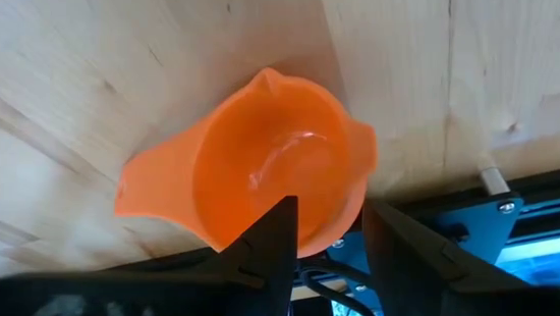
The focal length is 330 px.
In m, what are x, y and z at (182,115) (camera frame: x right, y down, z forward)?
(-0.045, -0.020, 0.157)

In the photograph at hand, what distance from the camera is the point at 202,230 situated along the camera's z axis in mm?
127

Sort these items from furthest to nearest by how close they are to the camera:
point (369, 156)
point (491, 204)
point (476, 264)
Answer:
point (491, 204) → point (369, 156) → point (476, 264)

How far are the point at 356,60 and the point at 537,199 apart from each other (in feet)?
0.56

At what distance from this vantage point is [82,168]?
0.18 meters

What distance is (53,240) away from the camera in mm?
239

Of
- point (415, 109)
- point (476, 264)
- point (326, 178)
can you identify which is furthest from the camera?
point (415, 109)

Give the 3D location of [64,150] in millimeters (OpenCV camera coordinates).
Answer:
(-108, -4, 170)

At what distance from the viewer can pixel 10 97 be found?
14.2cm

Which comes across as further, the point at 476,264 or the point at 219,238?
the point at 219,238

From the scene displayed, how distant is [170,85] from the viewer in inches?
5.62

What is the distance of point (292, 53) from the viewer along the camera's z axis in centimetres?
13.5

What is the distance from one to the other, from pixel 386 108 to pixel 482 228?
12.5 centimetres

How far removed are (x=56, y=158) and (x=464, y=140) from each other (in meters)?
0.22

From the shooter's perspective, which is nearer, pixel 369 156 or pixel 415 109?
pixel 369 156

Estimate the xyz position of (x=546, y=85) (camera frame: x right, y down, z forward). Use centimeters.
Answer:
(13.3, -3.6, 15.7)

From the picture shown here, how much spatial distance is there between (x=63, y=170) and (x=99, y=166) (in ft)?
0.06

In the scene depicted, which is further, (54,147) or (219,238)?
(54,147)

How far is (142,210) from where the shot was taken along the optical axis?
0.513 ft

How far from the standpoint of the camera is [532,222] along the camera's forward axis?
0.800 feet

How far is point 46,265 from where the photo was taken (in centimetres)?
27.0

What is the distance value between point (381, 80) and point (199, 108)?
0.277 ft

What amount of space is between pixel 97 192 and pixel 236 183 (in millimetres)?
100
